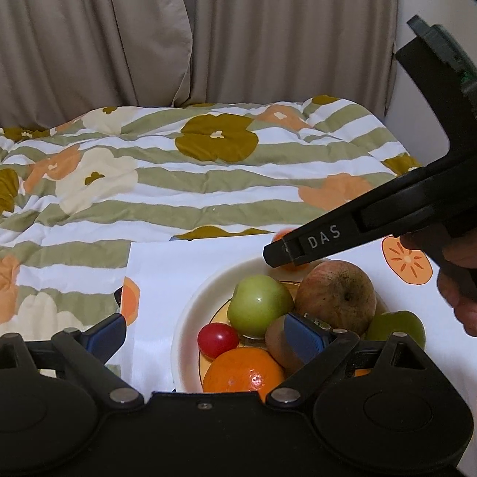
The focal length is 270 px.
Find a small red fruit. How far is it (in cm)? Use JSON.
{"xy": [218, 339], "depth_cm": 20.5}
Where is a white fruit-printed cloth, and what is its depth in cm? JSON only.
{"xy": [166, 264], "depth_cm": 30.3}
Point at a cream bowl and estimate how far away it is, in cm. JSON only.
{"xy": [188, 316], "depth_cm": 22.0}
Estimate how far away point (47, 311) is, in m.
0.472
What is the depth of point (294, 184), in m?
0.678
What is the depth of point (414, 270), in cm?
27.6
